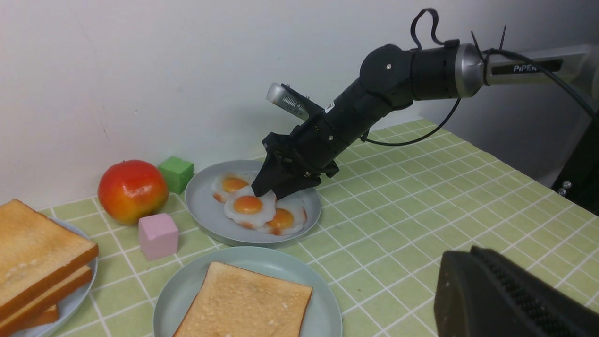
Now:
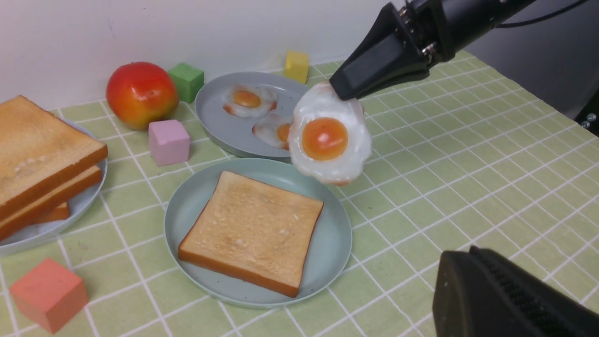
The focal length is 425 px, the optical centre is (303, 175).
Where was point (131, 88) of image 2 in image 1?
[122, 186]
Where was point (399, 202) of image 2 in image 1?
[387, 282]
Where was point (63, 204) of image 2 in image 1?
[53, 307]
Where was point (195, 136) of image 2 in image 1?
[184, 227]
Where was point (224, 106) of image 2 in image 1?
[214, 194]
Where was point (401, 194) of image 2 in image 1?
[389, 273]
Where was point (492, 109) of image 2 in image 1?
[471, 182]
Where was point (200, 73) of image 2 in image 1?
[190, 166]
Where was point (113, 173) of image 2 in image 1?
[103, 271]
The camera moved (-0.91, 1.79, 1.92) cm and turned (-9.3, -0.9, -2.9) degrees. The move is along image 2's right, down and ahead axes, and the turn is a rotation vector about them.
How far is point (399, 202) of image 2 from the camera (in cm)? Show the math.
Match in image 1: (387, 282)
Lens distortion: small
Without the rotation = (387, 282) rotated by (9.3, 0.9, 2.9) degrees = (388, 215)
Parallax in y = 215 - 202 = 13 px
Pixels from centre = 215 - 175 = 40 px
Depth = (focal length * move down - pixels from centre * move ahead) / parallax = (425 * 1.79 - 40 * 1.92) / 13 = (760.75 - 76.8) / 13 = 683.95 / 13 = 52.6 cm
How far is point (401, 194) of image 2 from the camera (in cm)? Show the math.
Match in image 1: (389, 273)
Lens distortion: small
Without the rotation = (389, 273) rotated by (9.3, 0.9, 2.9) degrees = (391, 207)
Parallax in y = 207 - 194 = 13 px
Pixels from centre = 207 - 175 = 32 px
Depth = (focal length * move down - pixels from centre * move ahead) / parallax = (425 * 1.79 - 32 * 1.92) / 13 = (760.75 - 61.44) / 13 = 699.31 / 13 = 53.8 cm
